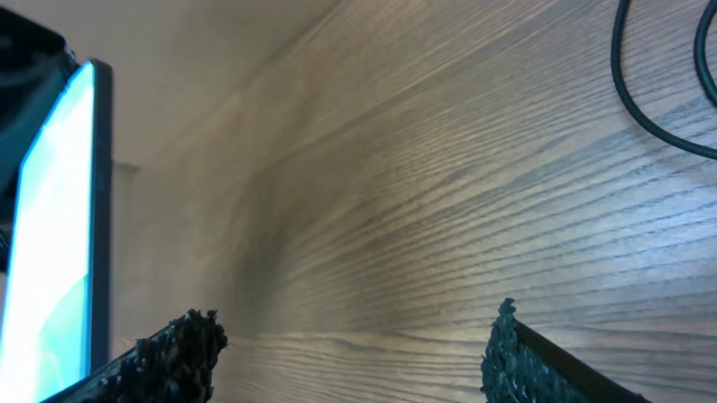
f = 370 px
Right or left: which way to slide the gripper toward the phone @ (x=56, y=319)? Left, I think.
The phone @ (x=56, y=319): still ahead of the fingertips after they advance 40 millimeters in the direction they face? no
